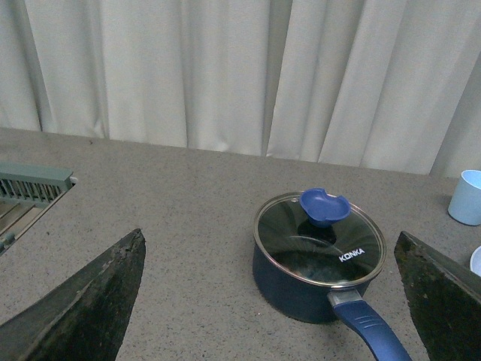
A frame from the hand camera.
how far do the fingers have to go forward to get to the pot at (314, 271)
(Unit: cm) roughly 16.4 cm
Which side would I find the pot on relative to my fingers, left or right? right
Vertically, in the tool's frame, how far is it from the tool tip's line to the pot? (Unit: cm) down: 18.4 cm
